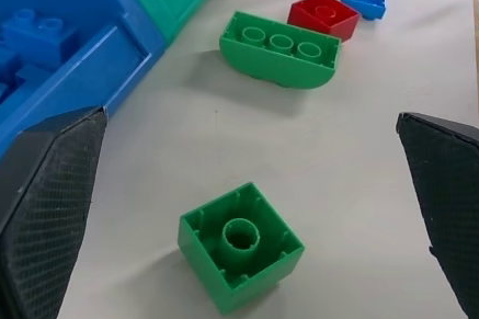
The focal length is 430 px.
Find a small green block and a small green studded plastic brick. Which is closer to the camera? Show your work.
Small green block: pixel (289, 56), depth ≈ 22.0 cm
Small green studded plastic brick: pixel (236, 242), depth ≈ 15.1 cm
Comparison: 15.1 < 22.0
Closer: small green studded plastic brick
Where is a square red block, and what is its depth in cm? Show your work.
Location: (321, 13)
Edges: (293, 4), (357, 24)
Size in pixels = √((357 - 293)² + (24 - 4)²) = 67 px
Physical size ≈ 4.0 cm
Distance = focal length · physical size / size in pixels = 430 · 4.0 / 67 = 25.7 cm
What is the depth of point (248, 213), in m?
0.157
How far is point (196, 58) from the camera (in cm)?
24.9
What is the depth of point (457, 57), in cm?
28.2
